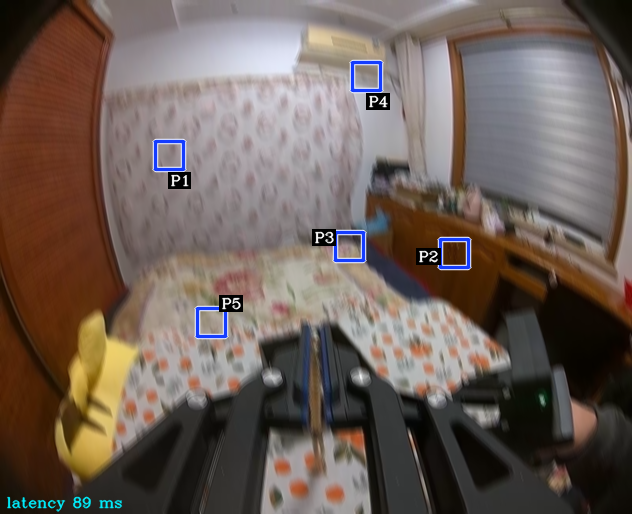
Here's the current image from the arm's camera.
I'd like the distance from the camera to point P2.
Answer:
1.46 metres.
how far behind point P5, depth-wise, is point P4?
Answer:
0.92 metres.
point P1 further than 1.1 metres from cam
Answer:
Yes.
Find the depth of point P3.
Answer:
1.59 metres.
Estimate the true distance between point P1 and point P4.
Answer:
1.96 metres.
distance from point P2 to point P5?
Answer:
1.50 metres.
